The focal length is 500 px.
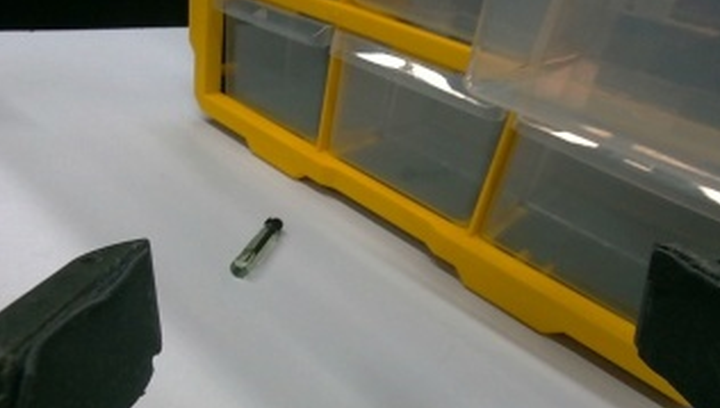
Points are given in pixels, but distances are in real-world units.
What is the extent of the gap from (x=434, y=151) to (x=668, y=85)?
0.119 metres

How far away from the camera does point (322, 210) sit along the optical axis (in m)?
0.325

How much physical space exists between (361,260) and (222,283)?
0.262 feet

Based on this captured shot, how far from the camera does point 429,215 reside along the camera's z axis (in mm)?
291

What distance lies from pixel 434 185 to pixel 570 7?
115 millimetres

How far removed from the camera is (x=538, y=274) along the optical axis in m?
0.255

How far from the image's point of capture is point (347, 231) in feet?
1.013

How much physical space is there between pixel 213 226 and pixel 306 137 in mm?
99

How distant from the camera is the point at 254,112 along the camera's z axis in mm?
380

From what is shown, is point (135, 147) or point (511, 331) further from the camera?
point (135, 147)

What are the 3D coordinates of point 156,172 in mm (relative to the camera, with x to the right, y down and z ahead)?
(-136, -21, 329)

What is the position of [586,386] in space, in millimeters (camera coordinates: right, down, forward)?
(107, 87, 231)

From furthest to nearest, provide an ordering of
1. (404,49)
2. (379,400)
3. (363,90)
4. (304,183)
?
1. (304,183)
2. (363,90)
3. (404,49)
4. (379,400)

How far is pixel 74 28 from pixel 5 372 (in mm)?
692

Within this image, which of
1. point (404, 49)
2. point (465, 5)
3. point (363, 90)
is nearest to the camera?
point (465, 5)

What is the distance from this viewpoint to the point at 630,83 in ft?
0.674

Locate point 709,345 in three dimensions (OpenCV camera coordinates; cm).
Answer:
(5.4, 2.2, 7.6)

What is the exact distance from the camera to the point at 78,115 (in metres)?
0.383

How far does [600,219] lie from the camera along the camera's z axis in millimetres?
233

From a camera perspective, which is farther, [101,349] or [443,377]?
[443,377]

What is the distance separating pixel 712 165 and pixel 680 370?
145 millimetres

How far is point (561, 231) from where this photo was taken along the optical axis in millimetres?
247
